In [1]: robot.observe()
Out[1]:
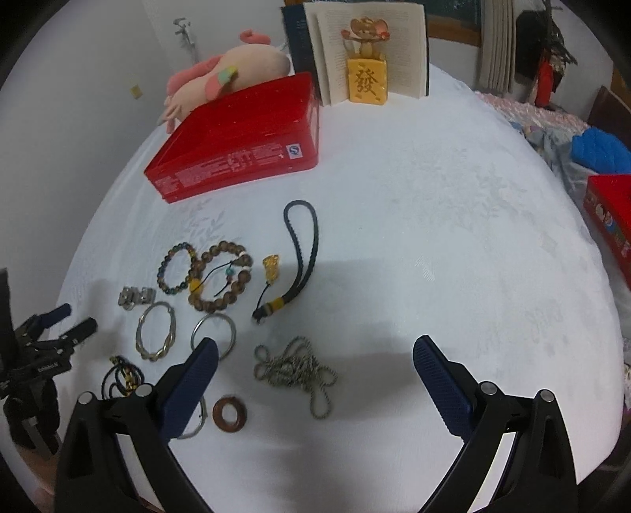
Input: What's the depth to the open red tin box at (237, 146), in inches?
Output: 9.6 inches.
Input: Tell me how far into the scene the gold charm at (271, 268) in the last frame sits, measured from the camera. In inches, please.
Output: 8.4 inches.
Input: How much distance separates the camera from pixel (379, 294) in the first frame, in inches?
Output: 7.2 inches.
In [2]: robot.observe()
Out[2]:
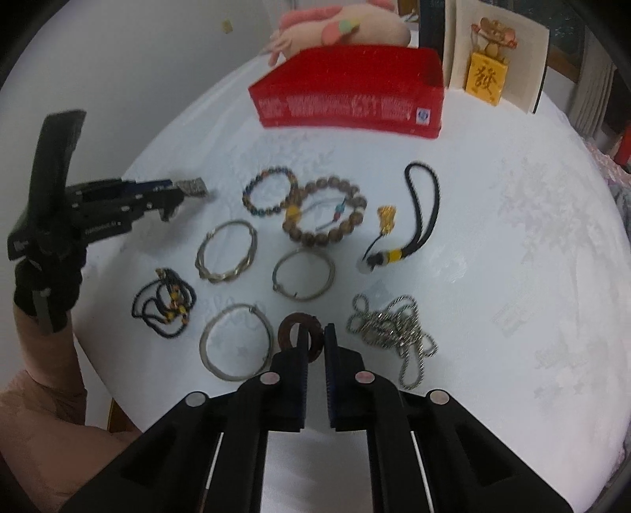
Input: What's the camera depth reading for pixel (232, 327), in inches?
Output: 7.1 inches.
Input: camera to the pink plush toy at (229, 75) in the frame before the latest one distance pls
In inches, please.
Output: 13.1 inches.
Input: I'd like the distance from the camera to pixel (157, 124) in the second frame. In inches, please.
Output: 19.8 inches.
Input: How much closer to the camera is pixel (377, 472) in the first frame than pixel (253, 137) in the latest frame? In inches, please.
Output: 7.1 inches.
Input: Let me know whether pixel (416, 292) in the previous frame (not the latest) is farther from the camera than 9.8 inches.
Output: Nope.
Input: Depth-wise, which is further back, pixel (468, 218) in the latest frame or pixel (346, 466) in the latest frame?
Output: Pixel (468, 218) in the latest frame.
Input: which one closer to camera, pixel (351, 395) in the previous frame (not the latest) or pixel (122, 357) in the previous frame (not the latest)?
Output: Pixel (351, 395) in the previous frame (not the latest).
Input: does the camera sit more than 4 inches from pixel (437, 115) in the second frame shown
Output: Yep.
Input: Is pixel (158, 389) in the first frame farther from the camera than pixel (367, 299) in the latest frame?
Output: Nope.
